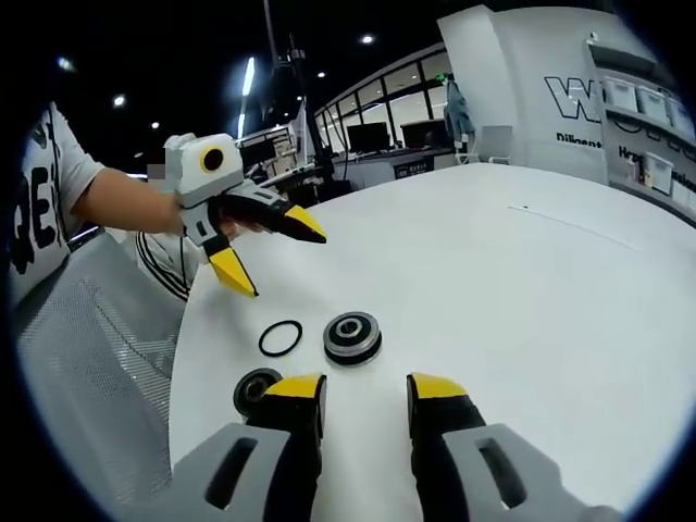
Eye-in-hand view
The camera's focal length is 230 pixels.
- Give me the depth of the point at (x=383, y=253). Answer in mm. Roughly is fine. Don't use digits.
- Three hundred millimetres
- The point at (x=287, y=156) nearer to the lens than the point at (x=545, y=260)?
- No
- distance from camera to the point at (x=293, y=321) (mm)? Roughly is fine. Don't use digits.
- Two hundred thirteen millimetres
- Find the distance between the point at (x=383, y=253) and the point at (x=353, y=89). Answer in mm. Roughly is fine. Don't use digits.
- Four thousand seven hundred thirty-one millimetres
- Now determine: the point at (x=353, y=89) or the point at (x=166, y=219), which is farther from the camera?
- The point at (x=353, y=89)
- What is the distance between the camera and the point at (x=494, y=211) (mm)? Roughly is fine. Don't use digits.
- Three hundred fifty-eight millimetres
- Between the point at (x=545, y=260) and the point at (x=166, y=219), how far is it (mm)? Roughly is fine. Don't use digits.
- Four hundred fifty-seven millimetres
